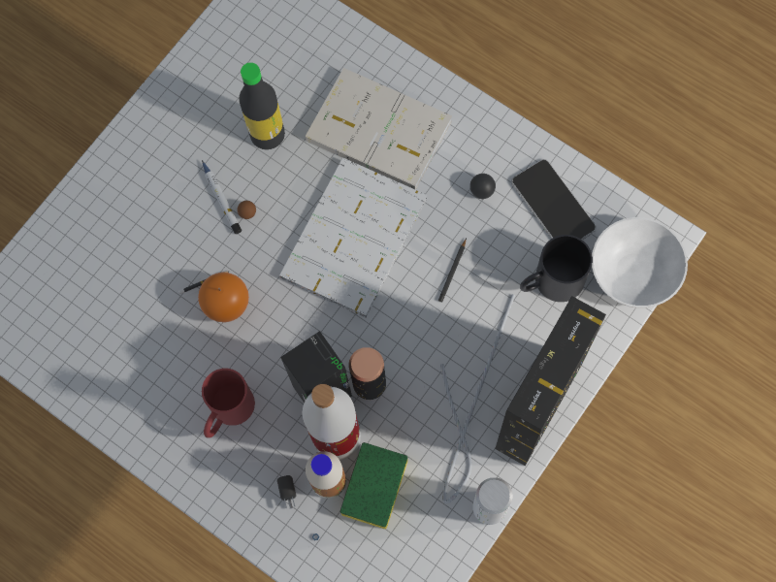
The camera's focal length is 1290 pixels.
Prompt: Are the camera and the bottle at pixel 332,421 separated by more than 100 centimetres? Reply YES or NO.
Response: YES

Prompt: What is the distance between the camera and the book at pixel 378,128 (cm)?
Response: 218 centimetres

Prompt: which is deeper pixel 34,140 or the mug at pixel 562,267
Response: Pixel 34,140

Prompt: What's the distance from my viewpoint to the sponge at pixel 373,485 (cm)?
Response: 199 centimetres

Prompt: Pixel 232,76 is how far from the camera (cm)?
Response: 224 centimetres

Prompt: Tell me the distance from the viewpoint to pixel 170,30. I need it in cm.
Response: 325 centimetres

